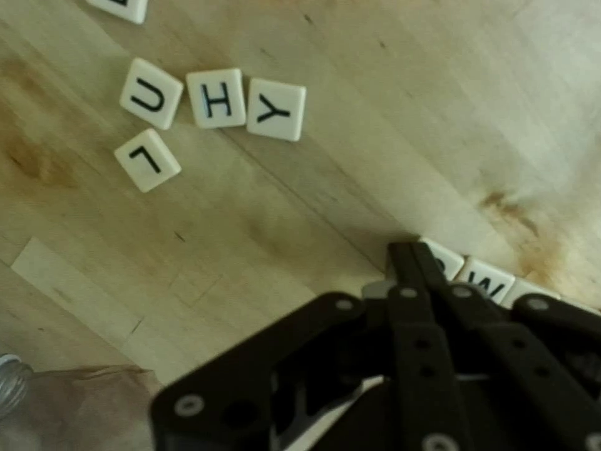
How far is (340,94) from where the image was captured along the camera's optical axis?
155 millimetres

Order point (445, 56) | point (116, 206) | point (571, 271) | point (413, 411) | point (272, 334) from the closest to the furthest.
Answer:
point (413, 411) < point (272, 334) < point (445, 56) < point (571, 271) < point (116, 206)

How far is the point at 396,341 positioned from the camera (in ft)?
0.317

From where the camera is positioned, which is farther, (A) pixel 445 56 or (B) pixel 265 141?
(B) pixel 265 141

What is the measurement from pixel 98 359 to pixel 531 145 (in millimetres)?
212

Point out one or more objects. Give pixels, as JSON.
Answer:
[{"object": "end tile", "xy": [446, 258]}]

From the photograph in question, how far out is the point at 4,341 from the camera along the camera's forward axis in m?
0.234

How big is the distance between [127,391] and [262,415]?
16.9 cm

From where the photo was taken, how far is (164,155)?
172mm

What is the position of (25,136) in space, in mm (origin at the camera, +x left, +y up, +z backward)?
(106, 34, -184)

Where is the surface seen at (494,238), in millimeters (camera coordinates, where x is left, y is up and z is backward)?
(-71, -5, -165)

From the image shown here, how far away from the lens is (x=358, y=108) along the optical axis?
0.155 meters

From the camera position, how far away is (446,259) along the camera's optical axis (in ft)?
0.556

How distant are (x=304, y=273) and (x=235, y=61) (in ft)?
0.274

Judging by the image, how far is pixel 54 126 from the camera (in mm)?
180

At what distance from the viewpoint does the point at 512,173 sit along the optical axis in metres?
0.154

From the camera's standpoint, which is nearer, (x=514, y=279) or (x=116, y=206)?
(x=514, y=279)

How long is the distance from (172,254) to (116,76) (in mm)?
71
